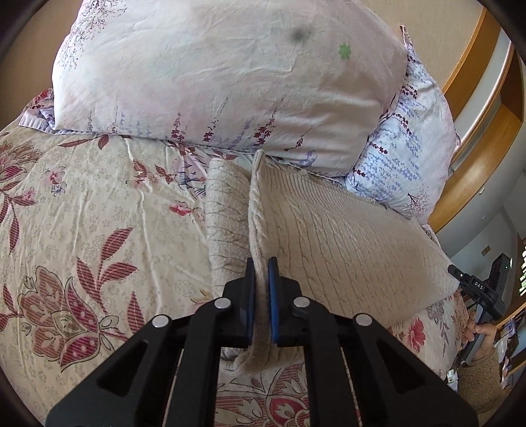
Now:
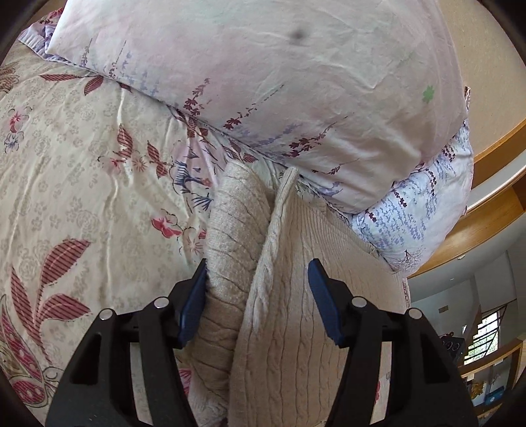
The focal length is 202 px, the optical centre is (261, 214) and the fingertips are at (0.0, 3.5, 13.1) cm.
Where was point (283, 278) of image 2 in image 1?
[278, 224]
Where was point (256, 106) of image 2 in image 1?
[217, 118]
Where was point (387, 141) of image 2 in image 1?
[328, 103]
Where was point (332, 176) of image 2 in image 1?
[300, 148]
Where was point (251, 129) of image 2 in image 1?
[222, 135]
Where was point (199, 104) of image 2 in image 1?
[181, 131]
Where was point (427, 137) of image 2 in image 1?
[371, 85]
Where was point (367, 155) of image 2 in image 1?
[318, 120]
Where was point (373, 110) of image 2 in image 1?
[300, 85]
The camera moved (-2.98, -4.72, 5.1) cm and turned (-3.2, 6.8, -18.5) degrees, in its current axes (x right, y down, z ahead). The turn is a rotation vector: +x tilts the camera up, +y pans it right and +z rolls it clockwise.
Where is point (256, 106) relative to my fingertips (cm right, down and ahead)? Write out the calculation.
Match in image 1: (217, 118)
Lens distortion: too large to triangulate
Depth ≈ 13.6 cm
Right of the camera ≈ -0.4 cm
Down from the camera ≈ -8.1 cm
From the fingertips = (right, down, depth) − fingertips = (-0.4, -8.1, 13.6) − (0.0, 3.5, 13.1) = (-0.4, -11.6, 0.5) cm
Would the fingertips close on that exact spot? no
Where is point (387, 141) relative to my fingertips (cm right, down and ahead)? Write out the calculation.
Match in image 1: (328, 103)
Lens distortion: too large to triangulate
Depth ≈ 17.2 cm
Right of the camera ≈ 13.1 cm
Down from the camera ≈ -7.6 cm
From the fingertips = (right, down, depth) − fingertips = (13.1, -7.6, 17.2) − (0.0, 3.5, 13.1) = (13.1, -11.1, 4.1) cm
Would the fingertips close on that exact spot? no
